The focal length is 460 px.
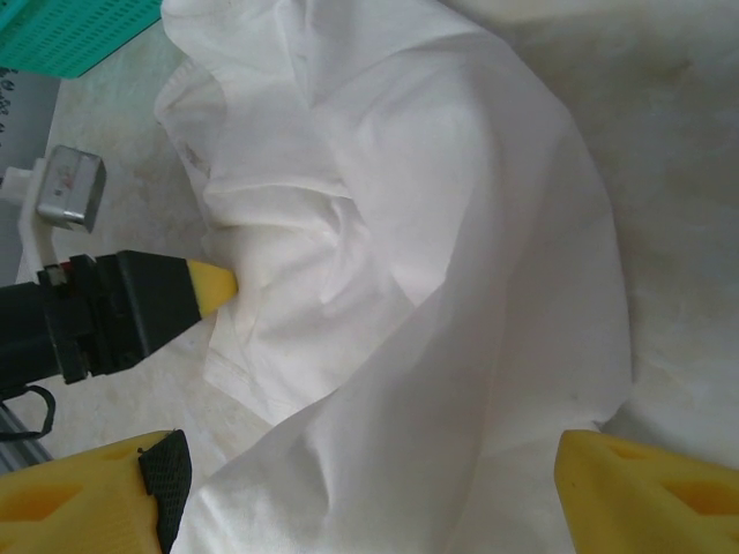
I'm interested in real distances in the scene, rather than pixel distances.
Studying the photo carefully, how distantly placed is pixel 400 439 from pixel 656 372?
0.360ft

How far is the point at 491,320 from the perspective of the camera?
142 mm

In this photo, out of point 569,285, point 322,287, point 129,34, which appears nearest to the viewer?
point 569,285

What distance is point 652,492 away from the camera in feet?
0.214

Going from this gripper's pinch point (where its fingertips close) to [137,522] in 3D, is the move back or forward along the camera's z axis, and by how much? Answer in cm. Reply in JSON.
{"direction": "back", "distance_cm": 1.8}

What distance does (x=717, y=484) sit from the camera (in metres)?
0.069

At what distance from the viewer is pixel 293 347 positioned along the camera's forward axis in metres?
0.264

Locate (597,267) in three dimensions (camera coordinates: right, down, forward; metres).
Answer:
(0.086, -0.006, 0.170)

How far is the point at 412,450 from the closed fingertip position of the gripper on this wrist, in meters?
0.034

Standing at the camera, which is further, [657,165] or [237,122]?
[237,122]

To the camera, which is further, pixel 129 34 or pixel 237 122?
pixel 129 34

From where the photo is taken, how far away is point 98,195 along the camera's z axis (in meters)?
0.264

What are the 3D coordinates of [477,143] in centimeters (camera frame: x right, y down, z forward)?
(3.7, -4.7, 15.6)

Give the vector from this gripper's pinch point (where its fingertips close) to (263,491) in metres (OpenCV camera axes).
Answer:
(-0.029, 0.022, 0.030)

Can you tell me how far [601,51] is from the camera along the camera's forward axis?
0.197 meters

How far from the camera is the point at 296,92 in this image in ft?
0.969

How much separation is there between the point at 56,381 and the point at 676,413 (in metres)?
0.562

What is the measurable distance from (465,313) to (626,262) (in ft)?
0.280

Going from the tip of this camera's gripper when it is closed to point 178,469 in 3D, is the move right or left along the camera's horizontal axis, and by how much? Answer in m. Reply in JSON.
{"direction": "left", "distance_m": 0.039}

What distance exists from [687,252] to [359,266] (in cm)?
15.0

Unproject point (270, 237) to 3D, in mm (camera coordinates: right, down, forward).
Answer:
(-62, -28, 286)

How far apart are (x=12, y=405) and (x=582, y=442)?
0.702 m

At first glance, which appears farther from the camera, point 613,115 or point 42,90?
point 42,90

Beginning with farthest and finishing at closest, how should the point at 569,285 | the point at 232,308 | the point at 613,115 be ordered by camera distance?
the point at 232,308
the point at 613,115
the point at 569,285

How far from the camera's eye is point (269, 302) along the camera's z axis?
28.2 cm

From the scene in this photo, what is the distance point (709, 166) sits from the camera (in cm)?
16.8

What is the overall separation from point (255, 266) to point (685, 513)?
0.855 feet
